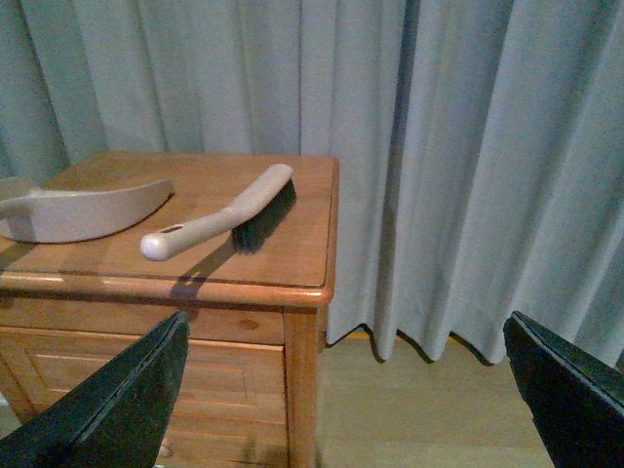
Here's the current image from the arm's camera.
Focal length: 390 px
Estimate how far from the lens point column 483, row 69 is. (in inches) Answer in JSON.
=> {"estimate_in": 26.1}
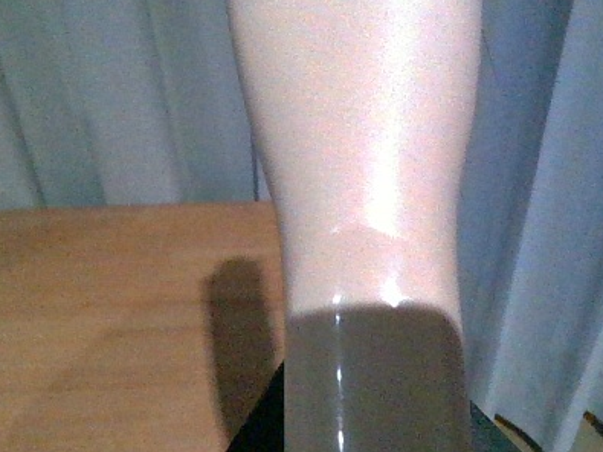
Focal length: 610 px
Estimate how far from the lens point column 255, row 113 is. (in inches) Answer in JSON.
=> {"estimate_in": 3.6}
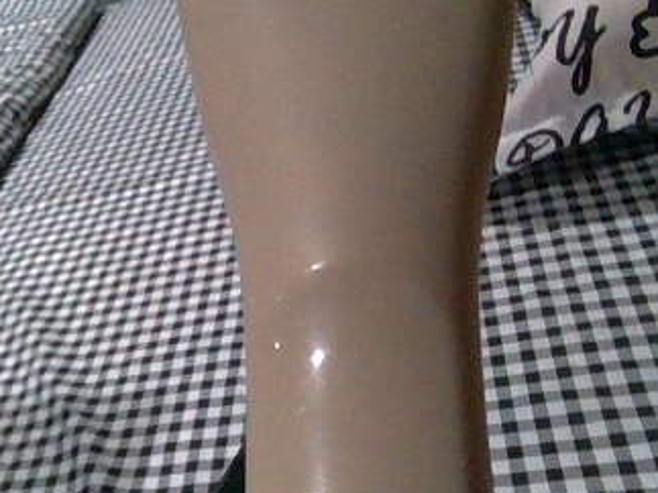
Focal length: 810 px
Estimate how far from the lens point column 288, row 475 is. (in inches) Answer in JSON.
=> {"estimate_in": 2.9}
